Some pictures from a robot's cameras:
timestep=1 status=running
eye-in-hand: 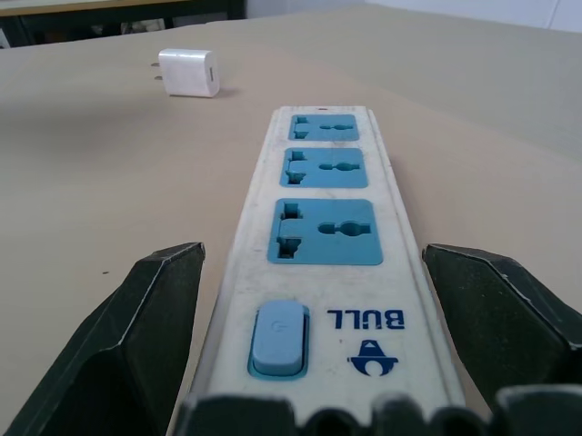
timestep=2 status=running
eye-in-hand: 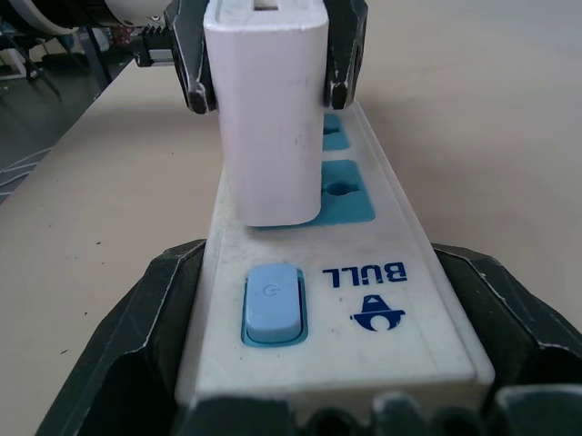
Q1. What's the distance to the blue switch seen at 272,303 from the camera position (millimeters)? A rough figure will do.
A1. 71 mm

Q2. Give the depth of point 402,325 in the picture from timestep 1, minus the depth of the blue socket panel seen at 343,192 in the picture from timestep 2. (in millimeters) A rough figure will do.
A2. -30 mm

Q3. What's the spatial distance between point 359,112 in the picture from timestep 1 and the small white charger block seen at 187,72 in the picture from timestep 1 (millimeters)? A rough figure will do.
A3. 171 mm

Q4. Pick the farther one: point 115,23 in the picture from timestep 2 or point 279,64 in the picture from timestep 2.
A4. point 115,23 in the picture from timestep 2

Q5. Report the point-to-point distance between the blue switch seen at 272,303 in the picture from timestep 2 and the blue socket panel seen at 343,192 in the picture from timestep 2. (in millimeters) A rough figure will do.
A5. 48 mm

